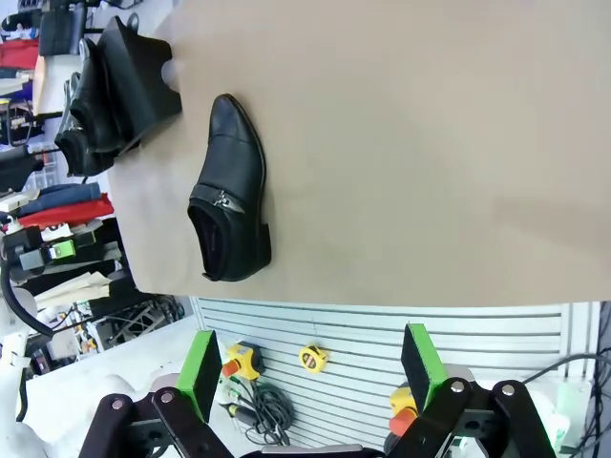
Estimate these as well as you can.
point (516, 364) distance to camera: 43.9 centimetres
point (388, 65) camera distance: 33.5 centimetres
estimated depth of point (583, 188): 23.8 centimetres
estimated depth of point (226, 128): 47.6 centimetres
